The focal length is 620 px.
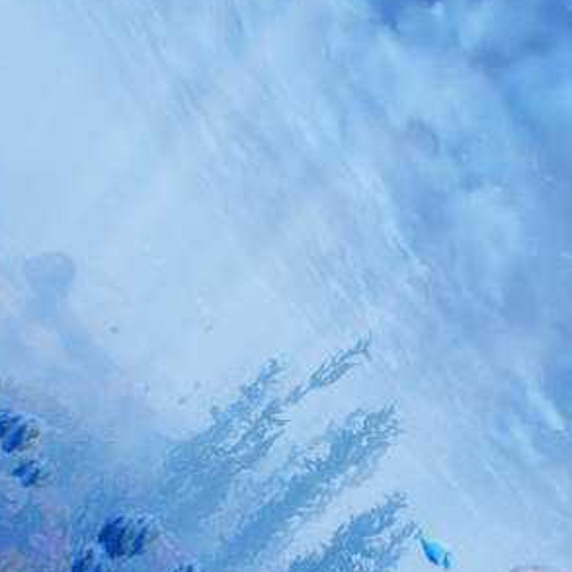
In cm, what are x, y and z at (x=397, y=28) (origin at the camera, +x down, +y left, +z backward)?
(-528, -248, -1445)

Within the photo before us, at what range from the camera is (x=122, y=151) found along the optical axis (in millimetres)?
76006

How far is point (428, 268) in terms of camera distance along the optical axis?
70.2 feet

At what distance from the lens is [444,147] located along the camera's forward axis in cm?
1572

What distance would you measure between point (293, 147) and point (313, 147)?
76.3 inches

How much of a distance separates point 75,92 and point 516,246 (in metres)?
67.5

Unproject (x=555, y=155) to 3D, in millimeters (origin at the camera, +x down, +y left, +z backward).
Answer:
(-2436, -5254, -12299)

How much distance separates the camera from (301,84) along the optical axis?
20802 mm

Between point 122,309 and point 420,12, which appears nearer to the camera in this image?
point 420,12

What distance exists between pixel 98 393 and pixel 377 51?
16.8m

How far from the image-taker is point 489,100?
13.1 metres

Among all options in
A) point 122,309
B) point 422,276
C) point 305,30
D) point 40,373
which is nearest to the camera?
point 305,30

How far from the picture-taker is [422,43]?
13981 mm

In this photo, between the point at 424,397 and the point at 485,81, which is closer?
the point at 485,81

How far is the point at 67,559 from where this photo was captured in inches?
425

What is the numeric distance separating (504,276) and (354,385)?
117 ft

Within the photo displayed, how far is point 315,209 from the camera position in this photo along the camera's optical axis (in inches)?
1109

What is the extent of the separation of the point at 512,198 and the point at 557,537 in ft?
76.3

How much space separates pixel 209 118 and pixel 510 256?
20575mm

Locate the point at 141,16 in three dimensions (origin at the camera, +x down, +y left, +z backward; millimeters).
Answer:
(-11353, 6058, -31395)

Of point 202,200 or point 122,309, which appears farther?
point 202,200

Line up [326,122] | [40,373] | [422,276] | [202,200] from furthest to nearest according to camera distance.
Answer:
1. [202,200]
2. [40,373]
3. [422,276]
4. [326,122]

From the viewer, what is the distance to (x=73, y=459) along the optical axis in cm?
1578
